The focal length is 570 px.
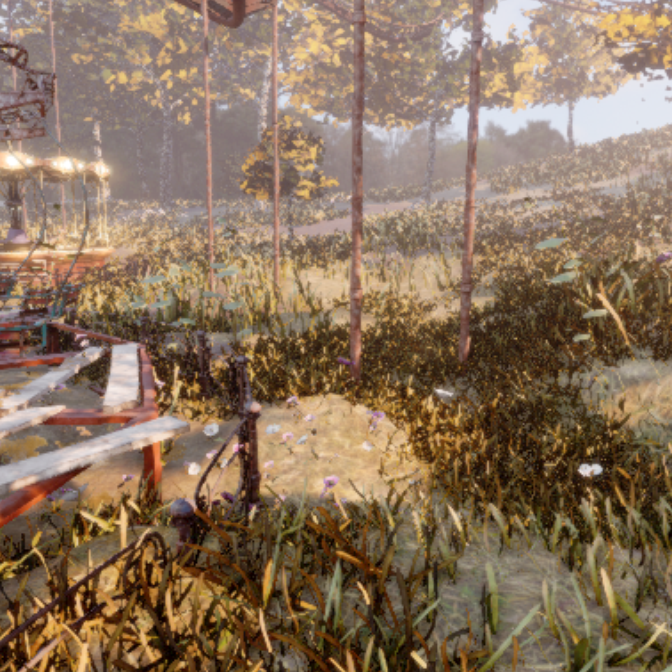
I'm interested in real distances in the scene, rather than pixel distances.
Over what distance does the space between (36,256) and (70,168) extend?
3845 mm

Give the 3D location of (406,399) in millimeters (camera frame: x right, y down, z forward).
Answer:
(1081, 938, 8727)

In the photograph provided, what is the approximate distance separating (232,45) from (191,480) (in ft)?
171

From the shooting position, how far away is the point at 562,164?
48.9 meters

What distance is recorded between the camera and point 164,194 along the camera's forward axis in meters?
65.6

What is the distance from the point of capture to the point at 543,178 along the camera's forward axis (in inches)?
1818

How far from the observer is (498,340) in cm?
1023

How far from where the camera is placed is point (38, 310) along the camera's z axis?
7014 millimetres

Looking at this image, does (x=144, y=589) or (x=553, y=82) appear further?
(x=553, y=82)

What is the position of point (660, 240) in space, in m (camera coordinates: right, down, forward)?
(11.82, -3.51, 20.40)

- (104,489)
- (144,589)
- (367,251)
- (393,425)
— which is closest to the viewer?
(144,589)

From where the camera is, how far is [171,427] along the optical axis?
4955 mm

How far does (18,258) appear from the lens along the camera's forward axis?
22.2m

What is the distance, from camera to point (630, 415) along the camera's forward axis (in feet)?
21.6

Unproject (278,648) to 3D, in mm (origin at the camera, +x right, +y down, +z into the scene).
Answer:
(-291, 1580, 2982)

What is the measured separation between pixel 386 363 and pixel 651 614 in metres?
8.22

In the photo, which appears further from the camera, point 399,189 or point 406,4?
point 399,189

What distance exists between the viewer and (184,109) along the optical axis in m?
77.3

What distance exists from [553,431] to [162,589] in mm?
5240

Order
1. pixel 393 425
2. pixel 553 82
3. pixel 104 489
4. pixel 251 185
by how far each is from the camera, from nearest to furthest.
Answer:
1. pixel 104 489
2. pixel 393 425
3. pixel 251 185
4. pixel 553 82

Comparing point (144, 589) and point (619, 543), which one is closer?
point (144, 589)

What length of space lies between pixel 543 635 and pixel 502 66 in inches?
1839

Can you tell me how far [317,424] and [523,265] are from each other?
40.0 ft
